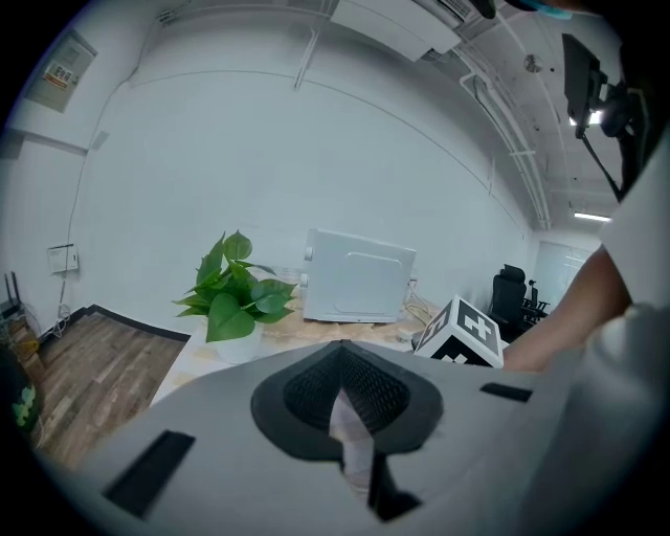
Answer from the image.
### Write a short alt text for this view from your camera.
A fisheye view of a tabletop with a leafy plant, a white box-shaped appliance and a black-and-white marker cube in a white-walled room.

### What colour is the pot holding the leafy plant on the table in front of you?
White

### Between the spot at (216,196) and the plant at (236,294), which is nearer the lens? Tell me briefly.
The plant at (236,294), it seems.

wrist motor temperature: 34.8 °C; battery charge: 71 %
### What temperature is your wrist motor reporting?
34.8 °C

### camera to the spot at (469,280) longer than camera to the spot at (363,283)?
Yes

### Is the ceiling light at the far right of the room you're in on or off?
The light is on.

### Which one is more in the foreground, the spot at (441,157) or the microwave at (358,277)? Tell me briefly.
It's the microwave at (358,277).

